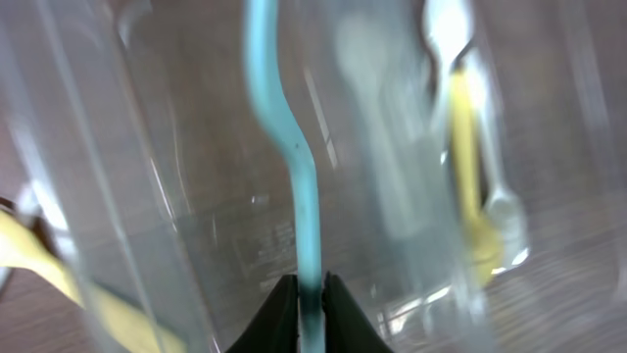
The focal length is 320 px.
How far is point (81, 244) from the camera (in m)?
0.203
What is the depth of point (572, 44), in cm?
29.0
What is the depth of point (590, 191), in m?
0.287
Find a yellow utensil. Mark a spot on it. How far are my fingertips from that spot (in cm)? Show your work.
Where the fingertips would meet: pixel (310, 289), depth ≈ 9.5 cm
Yellow utensil: pixel (482, 236), depth ≈ 24.4 cm
Ahead = object depth − fingertip depth = 24.4 − 9.5 = 14.9 cm
Right of the fingertips ≈ 13.1 cm
Down from the fingertips ≈ 1.2 cm
Distance = √(ahead² + right² + down²) = √(14.9² + 13.1² + 1.2²) = 19.9 cm
